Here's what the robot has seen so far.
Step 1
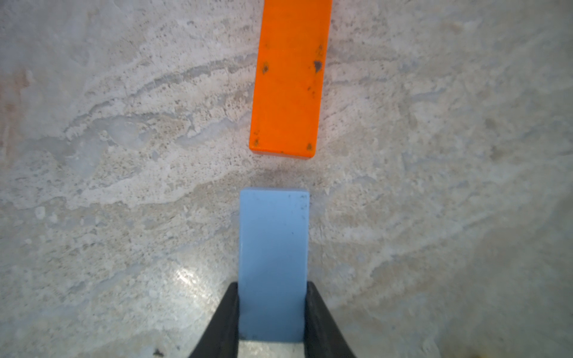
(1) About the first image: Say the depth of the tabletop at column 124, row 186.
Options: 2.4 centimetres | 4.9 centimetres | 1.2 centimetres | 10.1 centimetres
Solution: 10.1 centimetres
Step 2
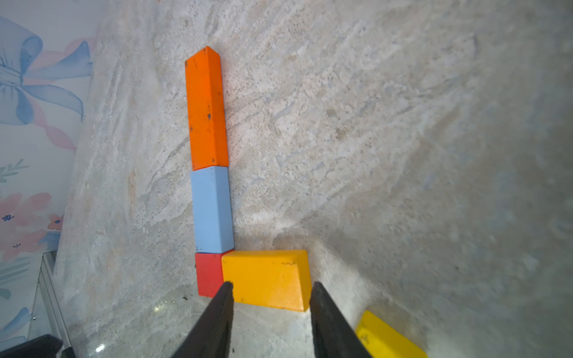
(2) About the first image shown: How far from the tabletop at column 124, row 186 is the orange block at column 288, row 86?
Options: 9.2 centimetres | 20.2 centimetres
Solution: 9.2 centimetres
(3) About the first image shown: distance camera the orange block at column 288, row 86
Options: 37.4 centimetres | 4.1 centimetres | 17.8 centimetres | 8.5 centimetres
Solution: 8.5 centimetres
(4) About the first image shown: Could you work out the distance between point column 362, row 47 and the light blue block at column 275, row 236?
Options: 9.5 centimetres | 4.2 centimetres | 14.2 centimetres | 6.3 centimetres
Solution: 9.5 centimetres
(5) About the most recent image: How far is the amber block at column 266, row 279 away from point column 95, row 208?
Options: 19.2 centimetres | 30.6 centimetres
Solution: 30.6 centimetres
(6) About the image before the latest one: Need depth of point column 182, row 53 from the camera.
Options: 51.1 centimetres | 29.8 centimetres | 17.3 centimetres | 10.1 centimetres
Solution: 10.1 centimetres
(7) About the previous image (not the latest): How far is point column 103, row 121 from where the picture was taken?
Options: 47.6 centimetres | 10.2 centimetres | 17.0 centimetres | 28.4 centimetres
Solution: 10.2 centimetres
